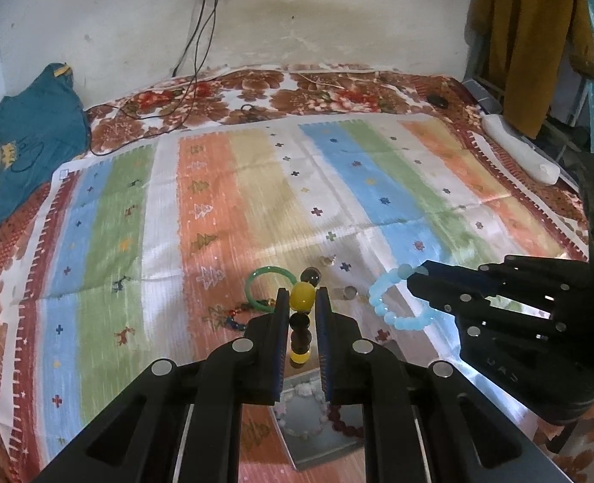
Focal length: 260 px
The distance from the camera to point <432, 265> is 6.6 inches.
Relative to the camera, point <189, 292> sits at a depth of 13.1 inches.
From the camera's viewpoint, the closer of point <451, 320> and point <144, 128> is point <451, 320>.
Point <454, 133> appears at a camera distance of 28.2 inches.
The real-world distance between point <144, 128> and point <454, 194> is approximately 33.3 inches.
